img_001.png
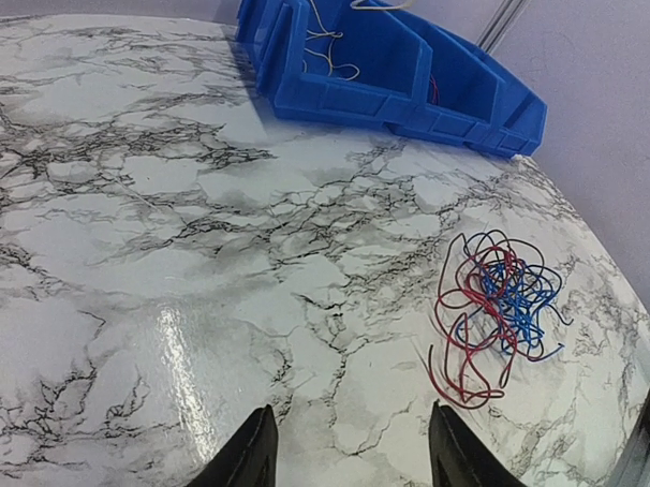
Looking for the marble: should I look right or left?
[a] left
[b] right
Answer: a
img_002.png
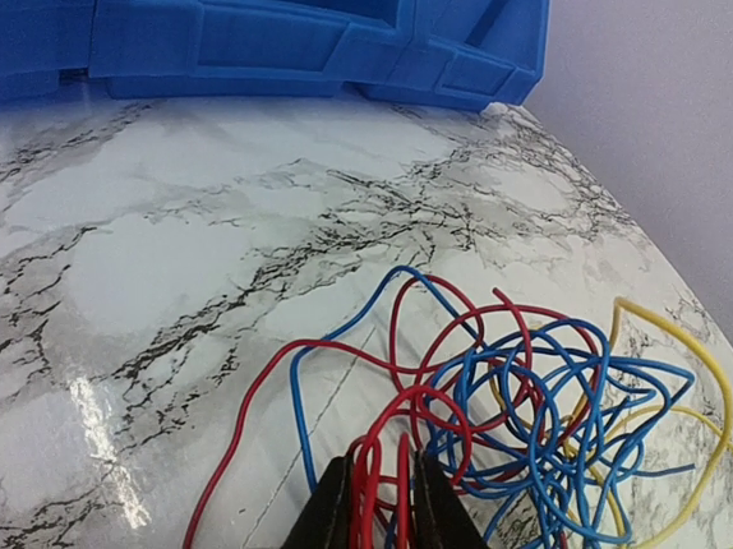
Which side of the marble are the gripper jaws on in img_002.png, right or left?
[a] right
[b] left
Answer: a
